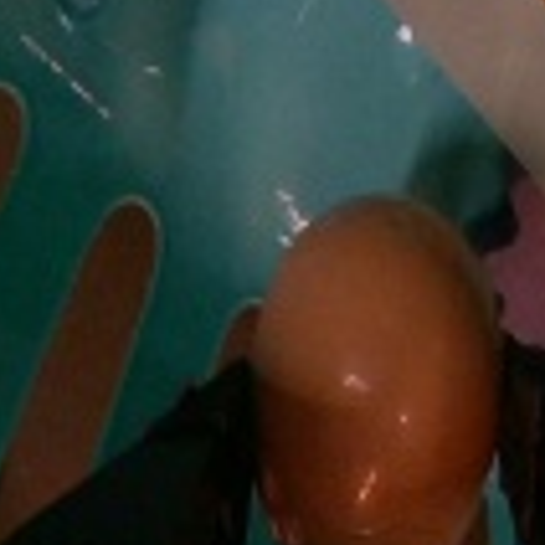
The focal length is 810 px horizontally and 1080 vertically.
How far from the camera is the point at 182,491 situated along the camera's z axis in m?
0.099

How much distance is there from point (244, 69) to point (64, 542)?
0.326 feet

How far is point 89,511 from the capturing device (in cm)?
9.5

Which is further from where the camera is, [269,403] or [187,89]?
[187,89]

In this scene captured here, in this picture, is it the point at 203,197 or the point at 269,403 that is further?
the point at 203,197

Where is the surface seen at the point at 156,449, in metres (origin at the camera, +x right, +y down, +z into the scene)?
(-0.015, 0.018, 0.109)

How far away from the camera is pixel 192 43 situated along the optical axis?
17.0cm

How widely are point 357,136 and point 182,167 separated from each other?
3.9cm

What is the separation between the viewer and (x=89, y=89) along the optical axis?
17.1cm

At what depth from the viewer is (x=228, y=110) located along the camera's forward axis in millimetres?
175

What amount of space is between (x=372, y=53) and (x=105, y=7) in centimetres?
5.5

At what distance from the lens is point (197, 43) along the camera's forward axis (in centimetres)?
17.0

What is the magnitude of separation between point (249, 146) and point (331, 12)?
29 millimetres

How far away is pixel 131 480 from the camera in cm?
10.1

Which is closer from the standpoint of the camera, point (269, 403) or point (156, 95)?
point (269, 403)

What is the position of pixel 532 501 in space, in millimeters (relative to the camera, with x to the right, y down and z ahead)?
(40, 26, 121)

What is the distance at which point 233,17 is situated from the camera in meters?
0.167

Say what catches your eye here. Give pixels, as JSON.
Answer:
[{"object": "egg", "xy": [372, 398]}]
